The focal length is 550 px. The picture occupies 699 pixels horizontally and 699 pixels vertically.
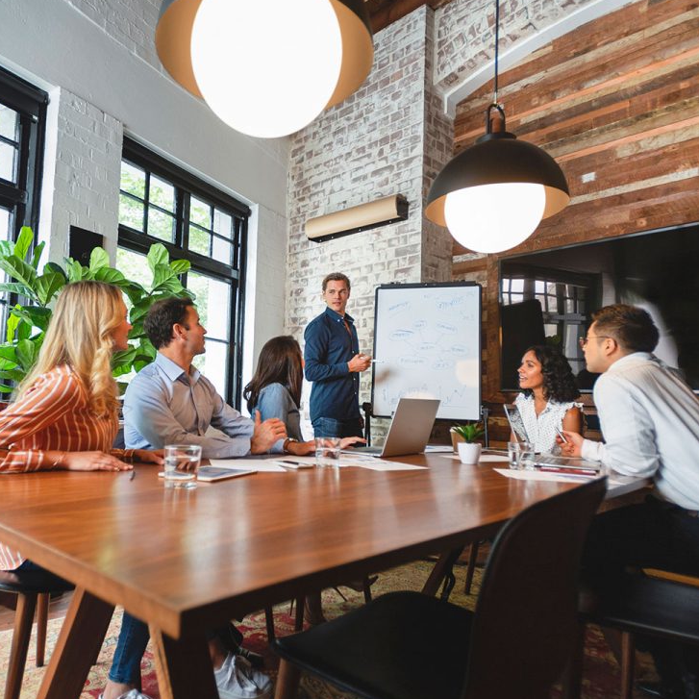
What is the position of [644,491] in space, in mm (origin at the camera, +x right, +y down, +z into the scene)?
(1256, 606, 2353)

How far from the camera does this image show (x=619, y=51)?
156 inches

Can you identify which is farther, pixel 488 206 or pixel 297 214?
pixel 297 214

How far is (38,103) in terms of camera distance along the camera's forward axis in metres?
3.42

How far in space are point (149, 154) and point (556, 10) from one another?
10.3 ft

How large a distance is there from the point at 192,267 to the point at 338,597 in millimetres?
3130

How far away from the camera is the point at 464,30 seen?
446cm

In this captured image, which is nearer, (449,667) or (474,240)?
(449,667)

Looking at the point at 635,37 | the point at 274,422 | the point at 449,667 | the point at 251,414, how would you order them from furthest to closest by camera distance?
the point at 635,37 → the point at 251,414 → the point at 274,422 → the point at 449,667

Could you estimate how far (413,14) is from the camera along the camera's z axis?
469 centimetres

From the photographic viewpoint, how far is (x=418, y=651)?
102cm

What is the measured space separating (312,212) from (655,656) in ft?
14.5

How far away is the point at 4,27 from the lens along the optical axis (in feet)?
10.3

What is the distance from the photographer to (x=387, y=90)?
4.81 metres

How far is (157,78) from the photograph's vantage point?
415 centimetres

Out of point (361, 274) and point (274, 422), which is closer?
point (274, 422)

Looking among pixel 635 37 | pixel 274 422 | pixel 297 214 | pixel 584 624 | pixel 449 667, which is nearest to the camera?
pixel 449 667

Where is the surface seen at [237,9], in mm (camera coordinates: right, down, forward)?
(-259, -783, 1276)

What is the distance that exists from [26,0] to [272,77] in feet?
9.52

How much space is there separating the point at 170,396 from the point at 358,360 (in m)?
1.71

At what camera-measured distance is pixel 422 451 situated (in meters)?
2.35

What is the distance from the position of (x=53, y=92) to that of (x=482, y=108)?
3240 mm

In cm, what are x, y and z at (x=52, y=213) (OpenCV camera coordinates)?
(-183, -83, 338)
